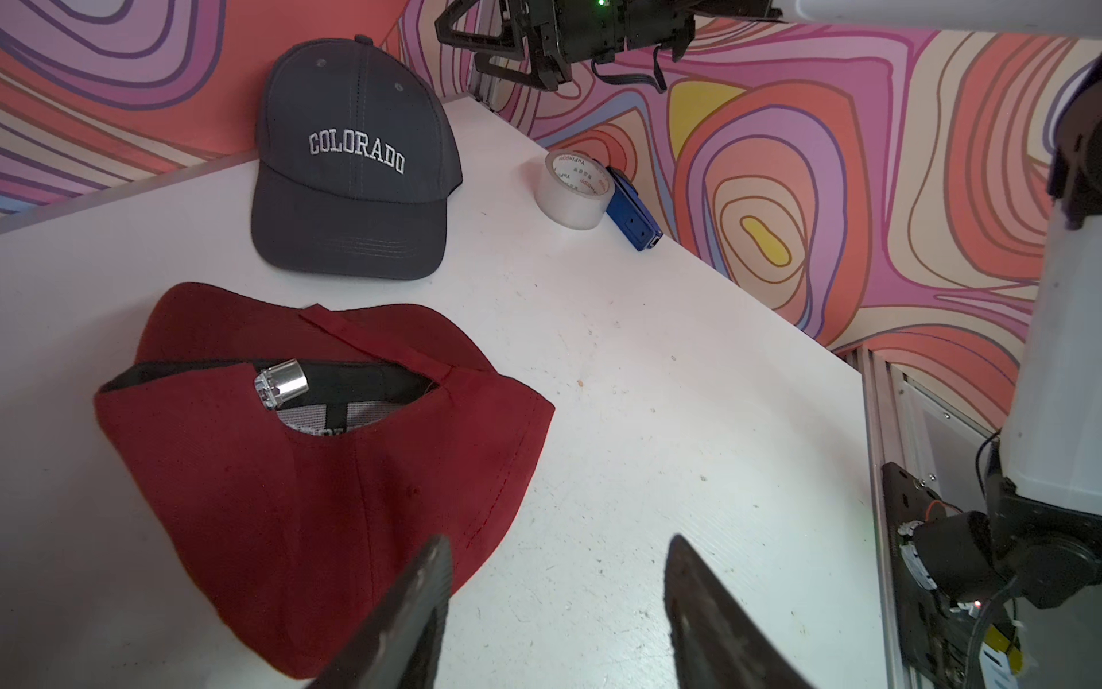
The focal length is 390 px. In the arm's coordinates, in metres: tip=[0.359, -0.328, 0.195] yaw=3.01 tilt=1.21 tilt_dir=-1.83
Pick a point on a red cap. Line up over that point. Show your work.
Red cap: pixel (296, 518)
Where the gripper would land: (447, 638)
Offset right in the picture ≈ -0.087 m
Offset up in the picture ≈ 0.037 m
Picture right, in the arm's axes = (cos(yaw), sin(yaw)) = (cos(3.01), sin(3.01)) = (-0.991, 0.131)
Picture up, in the arm's axes = (-sin(yaw), cos(yaw)) = (-0.131, -0.991)
Move = offset right × picture right + offset up × picture up = -0.087 × (-0.991, 0.131) + 0.037 × (-0.131, -0.991) = (0.081, -0.048) m
New position = tip + move = (0.359, -0.328) + (0.081, -0.048) = (0.440, -0.376) m
Distance to move = √(0.081² + (-0.048)²) = 0.094 m
Lined up to begin with (within 0.02 m)? 0.094 ≥ 0.02, so no
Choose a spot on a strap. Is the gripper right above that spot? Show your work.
Strap: pixel (376, 345)
Where the gripper would land: (447, 638)
Offset right in the picture ≈ -0.081 m
Offset up in the picture ≈ 0.148 m
Picture right, in the arm's axes = (cos(yaw), sin(yaw)) = (cos(3.01), sin(3.01)) = (-0.991, 0.131)
Picture up, in the arm's axes = (-sin(yaw), cos(yaw)) = (-0.131, -0.991)
Move = offset right × picture right + offset up × picture up = -0.081 × (-0.991, 0.131) + 0.148 × (-0.131, -0.991) = (0.061, -0.157) m
New position = tip + move = (0.359, -0.328) + (0.061, -0.157) = (0.420, -0.485) m
Distance to move = √(0.061² + (-0.157)²) = 0.168 m
Lined up (within 0.02 m)? 0.168 ≥ 0.02, so no
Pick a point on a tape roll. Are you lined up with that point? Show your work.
Tape roll: pixel (564, 206)
Where the gripper would land: (447, 638)
Offset right in the picture ≈ 0.066 m
Offset up in the picture ≈ 0.408 m
Picture right, in the arm's axes = (cos(yaw), sin(yaw)) = (cos(3.01), sin(3.01)) = (-0.991, 0.131)
Picture up, in the arm's axes = (-sin(yaw), cos(yaw)) = (-0.131, -0.991)
Move = offset right × picture right + offset up × picture up = 0.066 × (-0.991, 0.131) + 0.408 × (-0.131, -0.991) = (-0.119, -0.396) m
New position = tip + move = (0.359, -0.328) + (-0.119, -0.396) = (0.240, -0.724) m
Distance to move = √((-0.119)² + (-0.396)²) = 0.413 m
Lined up (within 0.02 m)? 0.413 ≥ 0.02, so no
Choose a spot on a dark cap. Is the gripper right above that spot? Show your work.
Dark cap: pixel (361, 173)
Where the gripper would land: (447, 638)
Offset right in the picture ≈ -0.148 m
Offset up in the picture ≈ 0.332 m
Picture right, in the arm's axes = (cos(yaw), sin(yaw)) = (cos(3.01), sin(3.01)) = (-0.991, 0.131)
Picture up, in the arm's axes = (-sin(yaw), cos(yaw)) = (-0.131, -0.991)
Move = offset right × picture right + offset up × picture up = -0.148 × (-0.991, 0.131) + 0.332 × (-0.131, -0.991) = (0.103, -0.348) m
New position = tip + move = (0.359, -0.328) + (0.103, -0.348) = (0.462, -0.676) m
Distance to move = √(0.103² + (-0.348)²) = 0.363 m
Lined up (within 0.02 m)? 0.363 ≥ 0.02, so no
